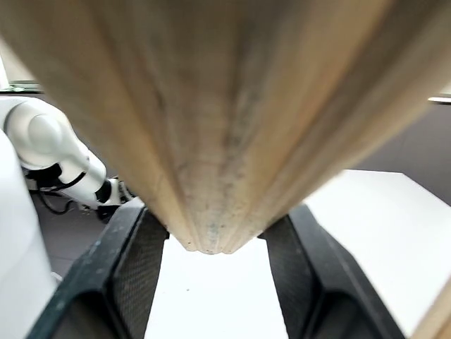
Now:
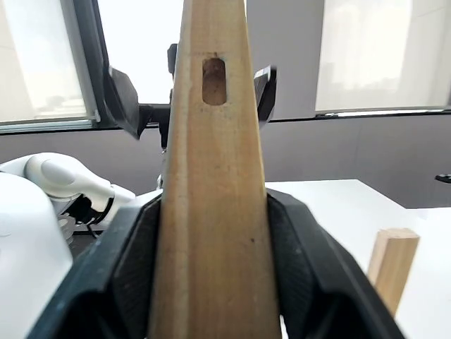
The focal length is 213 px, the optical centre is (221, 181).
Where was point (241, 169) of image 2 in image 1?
moved
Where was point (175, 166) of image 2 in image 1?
moved
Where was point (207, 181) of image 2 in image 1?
moved
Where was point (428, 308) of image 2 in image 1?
out of view
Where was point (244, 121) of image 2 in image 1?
moved
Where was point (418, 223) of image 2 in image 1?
out of view
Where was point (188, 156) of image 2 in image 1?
moved
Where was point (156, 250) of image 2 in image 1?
on the gripper
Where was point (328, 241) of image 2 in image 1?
on the gripper
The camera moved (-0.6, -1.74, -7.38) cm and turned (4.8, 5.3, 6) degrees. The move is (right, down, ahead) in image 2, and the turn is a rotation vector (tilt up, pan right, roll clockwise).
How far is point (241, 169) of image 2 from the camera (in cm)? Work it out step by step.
Same point in image 1: it moved, so can't triangulate
Depth by eye ≈ 8.4 cm
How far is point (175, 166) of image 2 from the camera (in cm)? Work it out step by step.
Same point in image 1: it moved, so can't triangulate
Depth by eye ≈ 8.5 cm
